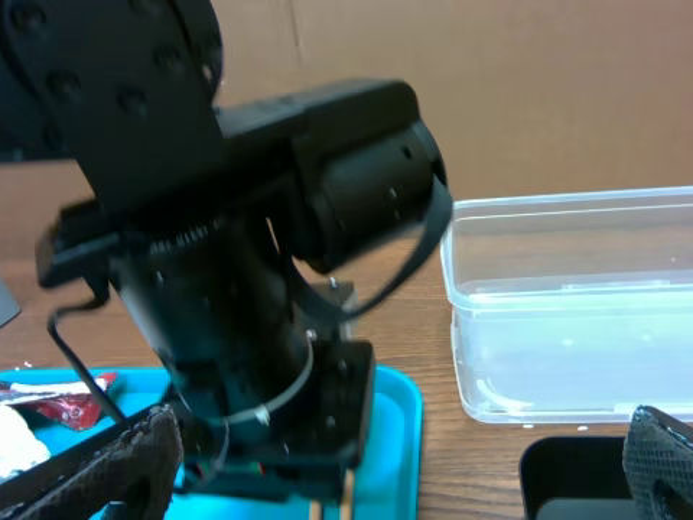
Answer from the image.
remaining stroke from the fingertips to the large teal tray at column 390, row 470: 0.147 m
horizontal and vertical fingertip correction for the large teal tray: left: 0.007 m, down: 0.180 m
